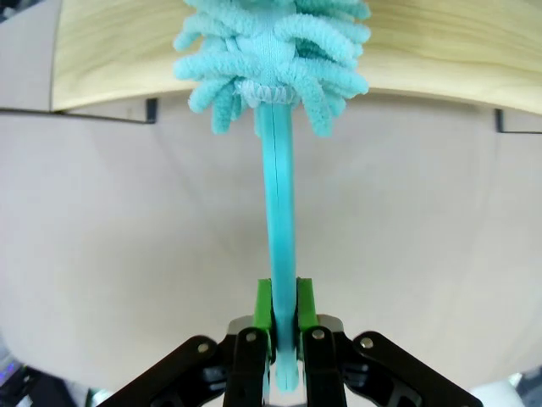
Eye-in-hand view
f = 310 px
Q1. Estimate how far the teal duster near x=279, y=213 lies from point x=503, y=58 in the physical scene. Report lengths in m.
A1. It comes to 0.161 m.

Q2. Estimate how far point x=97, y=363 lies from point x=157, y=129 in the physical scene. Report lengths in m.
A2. It comes to 0.358 m.

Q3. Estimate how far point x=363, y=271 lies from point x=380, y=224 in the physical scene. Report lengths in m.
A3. It comes to 0.056 m.

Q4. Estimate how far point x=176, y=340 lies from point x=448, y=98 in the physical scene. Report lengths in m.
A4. It comes to 0.381 m.

